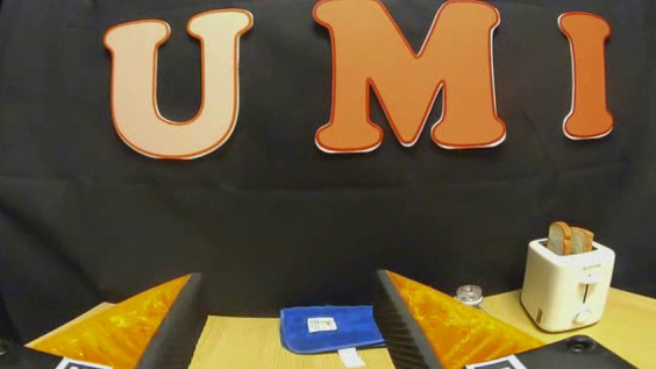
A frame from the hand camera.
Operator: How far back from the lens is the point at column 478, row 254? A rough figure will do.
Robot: 28 in
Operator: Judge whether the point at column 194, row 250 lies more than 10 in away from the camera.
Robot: yes
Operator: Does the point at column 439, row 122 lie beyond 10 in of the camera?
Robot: yes
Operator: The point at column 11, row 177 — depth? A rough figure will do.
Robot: 23 in
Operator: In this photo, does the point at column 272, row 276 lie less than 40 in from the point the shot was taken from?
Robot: yes
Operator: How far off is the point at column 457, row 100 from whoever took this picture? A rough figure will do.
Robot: 25 in
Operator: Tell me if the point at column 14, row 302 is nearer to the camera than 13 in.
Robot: no
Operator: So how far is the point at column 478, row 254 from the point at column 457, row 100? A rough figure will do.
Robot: 14 in
